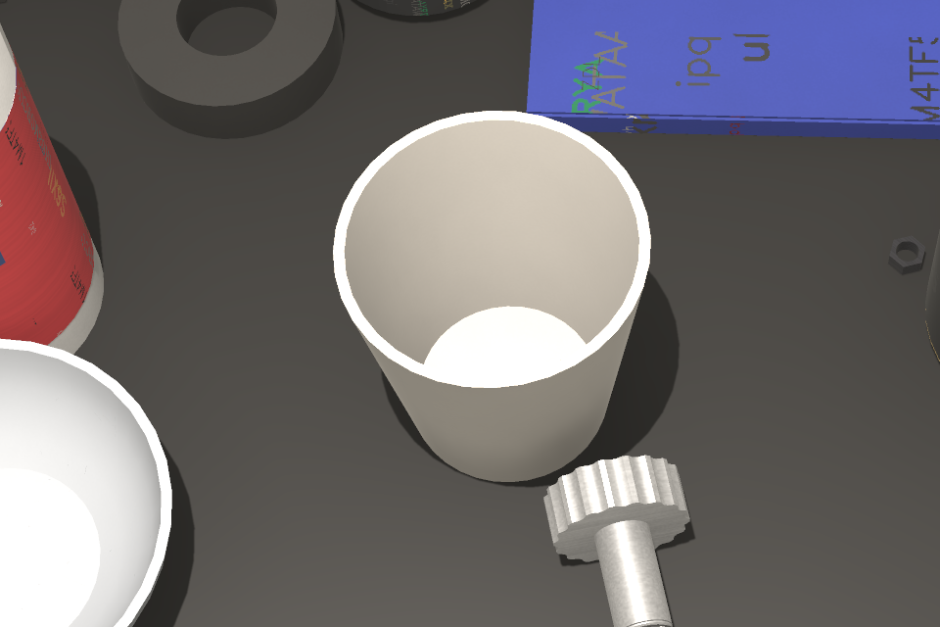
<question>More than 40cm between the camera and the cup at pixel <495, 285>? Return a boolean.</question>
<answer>true</answer>
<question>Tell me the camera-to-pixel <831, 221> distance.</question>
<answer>71.7cm</answer>
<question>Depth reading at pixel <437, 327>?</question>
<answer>69.9cm</answer>
